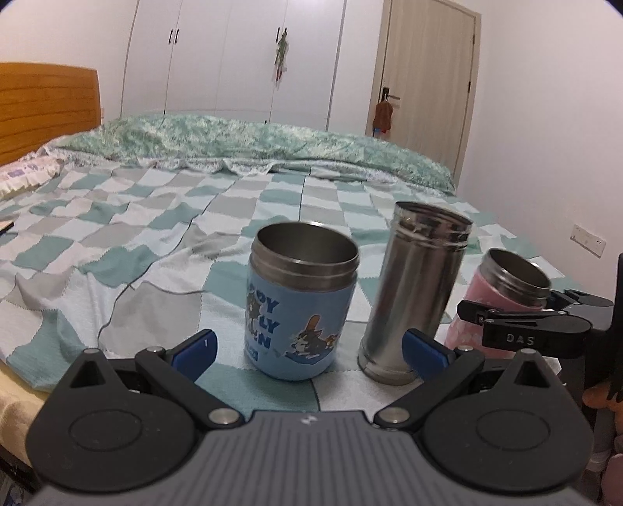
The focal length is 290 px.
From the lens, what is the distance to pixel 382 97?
1.96m

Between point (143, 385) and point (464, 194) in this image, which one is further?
point (464, 194)

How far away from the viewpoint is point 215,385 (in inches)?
7.90

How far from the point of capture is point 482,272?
234 millimetres

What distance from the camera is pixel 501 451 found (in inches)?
1.59

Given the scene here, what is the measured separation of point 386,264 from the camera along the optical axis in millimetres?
217

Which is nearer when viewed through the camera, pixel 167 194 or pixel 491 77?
pixel 167 194

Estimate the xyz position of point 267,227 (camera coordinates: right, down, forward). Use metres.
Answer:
(-0.034, -0.025, 0.222)

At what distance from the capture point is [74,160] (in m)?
0.80

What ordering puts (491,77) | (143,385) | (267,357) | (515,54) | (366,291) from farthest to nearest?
(491,77) → (515,54) → (366,291) → (267,357) → (143,385)

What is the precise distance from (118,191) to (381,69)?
2.06 metres

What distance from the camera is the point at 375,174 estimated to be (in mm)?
1005

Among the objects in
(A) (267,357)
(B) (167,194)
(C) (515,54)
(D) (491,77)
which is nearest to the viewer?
(A) (267,357)

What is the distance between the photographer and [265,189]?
0.75 meters

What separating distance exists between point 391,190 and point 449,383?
0.97 meters

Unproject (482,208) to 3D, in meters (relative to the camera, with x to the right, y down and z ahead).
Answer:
(1.368, -0.413, 2.021)

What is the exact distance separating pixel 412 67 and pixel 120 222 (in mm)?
2326

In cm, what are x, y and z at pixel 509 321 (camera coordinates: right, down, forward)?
(14.8, 4.6, 17.8)

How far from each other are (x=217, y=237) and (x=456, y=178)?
2.44 meters

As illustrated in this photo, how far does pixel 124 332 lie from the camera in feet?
0.75

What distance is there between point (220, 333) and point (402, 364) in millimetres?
166

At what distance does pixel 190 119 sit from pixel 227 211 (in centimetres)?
80.6

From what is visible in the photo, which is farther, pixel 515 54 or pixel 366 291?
pixel 515 54
